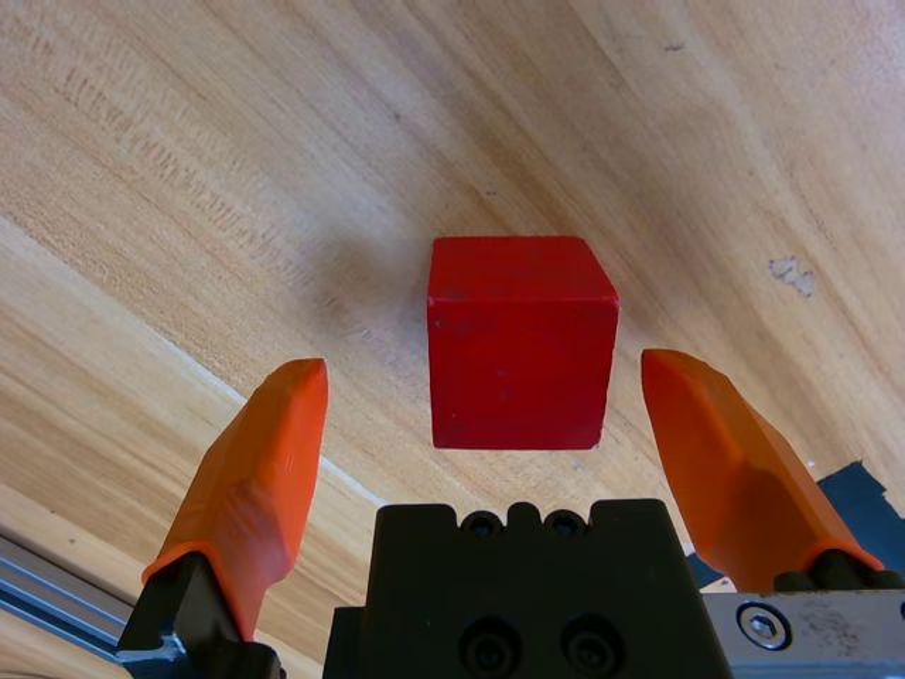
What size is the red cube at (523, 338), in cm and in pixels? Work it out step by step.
True size ≈ 5.4 cm
Edges: (523, 236), (523, 450)
Size in pixels = 450 - 236 = 214 px
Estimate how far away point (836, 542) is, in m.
0.080
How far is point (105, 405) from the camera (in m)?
0.176
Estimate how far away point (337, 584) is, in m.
0.217
